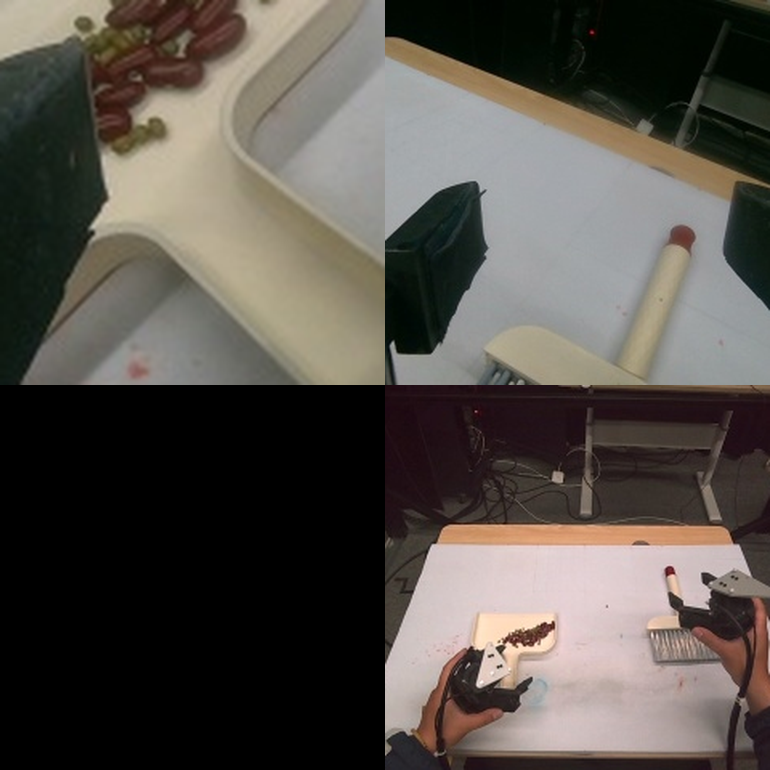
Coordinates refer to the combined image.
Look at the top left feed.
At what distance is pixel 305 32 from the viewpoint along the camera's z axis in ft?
0.547

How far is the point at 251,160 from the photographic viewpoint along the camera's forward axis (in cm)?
16.2

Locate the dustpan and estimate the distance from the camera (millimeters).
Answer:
[285,238], 160 millimeters

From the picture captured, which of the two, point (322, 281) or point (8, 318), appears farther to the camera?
point (322, 281)

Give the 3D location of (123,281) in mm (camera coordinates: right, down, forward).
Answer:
(-14, 20, 170)

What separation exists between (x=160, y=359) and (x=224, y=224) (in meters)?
0.031

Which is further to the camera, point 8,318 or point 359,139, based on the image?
point 359,139

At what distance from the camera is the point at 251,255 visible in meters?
0.161

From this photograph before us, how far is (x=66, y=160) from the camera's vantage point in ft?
0.328

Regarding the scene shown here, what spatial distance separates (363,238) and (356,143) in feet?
0.074

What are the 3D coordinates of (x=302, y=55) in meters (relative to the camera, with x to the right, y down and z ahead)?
(0.026, -0.032, 0.171)

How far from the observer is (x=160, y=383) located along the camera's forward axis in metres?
0.157

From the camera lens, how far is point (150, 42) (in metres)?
0.192

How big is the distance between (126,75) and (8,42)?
45 millimetres

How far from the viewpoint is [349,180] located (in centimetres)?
15.9

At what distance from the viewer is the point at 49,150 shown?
95 millimetres

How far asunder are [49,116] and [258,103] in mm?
83
